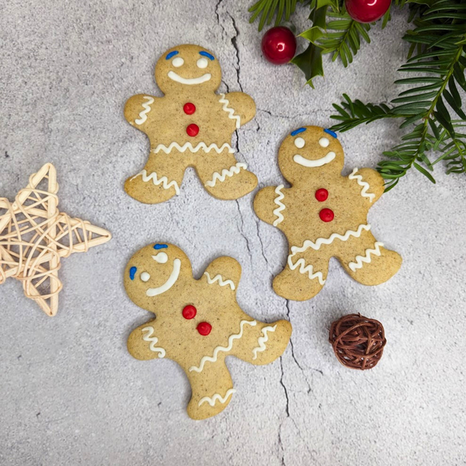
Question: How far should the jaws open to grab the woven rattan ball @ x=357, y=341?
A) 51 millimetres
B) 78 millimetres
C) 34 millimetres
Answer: C) 34 millimetres

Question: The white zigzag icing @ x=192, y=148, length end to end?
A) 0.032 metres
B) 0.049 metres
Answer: B) 0.049 metres

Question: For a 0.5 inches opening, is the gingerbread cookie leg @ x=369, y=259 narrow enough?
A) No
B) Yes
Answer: A) No

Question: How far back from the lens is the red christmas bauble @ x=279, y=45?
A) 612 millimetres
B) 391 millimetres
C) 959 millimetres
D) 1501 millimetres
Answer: B) 391 millimetres

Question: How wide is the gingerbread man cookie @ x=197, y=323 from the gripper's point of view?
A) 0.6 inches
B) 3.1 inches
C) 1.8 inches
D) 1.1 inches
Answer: B) 3.1 inches

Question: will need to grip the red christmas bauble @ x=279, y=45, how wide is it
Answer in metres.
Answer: 0.020 metres

